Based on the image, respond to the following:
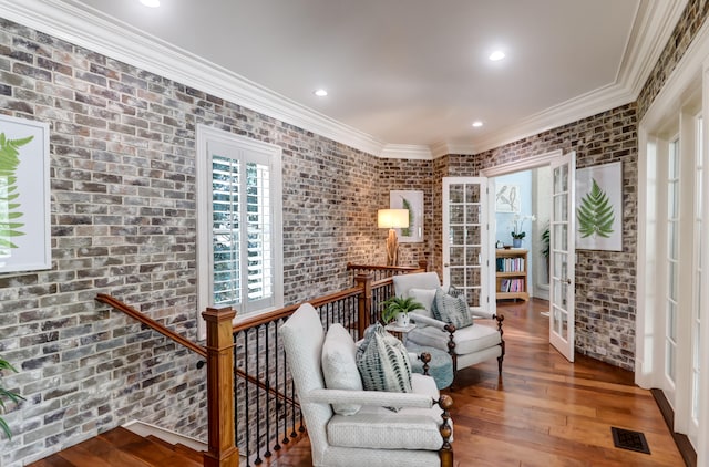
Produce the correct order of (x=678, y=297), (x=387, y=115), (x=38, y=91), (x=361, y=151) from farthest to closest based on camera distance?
(x=361, y=151)
(x=387, y=115)
(x=678, y=297)
(x=38, y=91)

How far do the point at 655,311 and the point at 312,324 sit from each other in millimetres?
3131

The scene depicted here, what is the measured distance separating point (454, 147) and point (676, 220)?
3425 mm

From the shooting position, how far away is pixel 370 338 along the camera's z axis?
7.02 ft

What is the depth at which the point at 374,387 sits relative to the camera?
2006 millimetres

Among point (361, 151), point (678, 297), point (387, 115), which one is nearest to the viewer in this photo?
point (678, 297)

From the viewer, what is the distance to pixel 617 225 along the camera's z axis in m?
3.79

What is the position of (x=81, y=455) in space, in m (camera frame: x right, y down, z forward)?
(-1.72, 1.40, 2.33)

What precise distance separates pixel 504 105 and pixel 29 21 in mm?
4303

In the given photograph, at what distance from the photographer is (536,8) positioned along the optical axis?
2438 millimetres

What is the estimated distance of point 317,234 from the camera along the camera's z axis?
4.89 m

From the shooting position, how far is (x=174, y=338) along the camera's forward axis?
8.21 ft

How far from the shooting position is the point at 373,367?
2018 mm

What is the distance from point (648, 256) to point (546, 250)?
463 centimetres

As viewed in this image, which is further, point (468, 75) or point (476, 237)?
point (476, 237)

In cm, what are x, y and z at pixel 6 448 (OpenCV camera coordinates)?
(-201, 125, 213)

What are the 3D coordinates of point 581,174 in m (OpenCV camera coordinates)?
(2.60, -0.68, 4.23)

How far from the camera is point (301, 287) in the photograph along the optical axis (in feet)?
15.0

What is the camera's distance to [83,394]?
2471 millimetres

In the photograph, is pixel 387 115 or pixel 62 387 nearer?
pixel 62 387

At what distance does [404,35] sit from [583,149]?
272cm

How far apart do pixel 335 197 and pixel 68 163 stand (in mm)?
3216

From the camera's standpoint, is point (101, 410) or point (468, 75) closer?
point (101, 410)
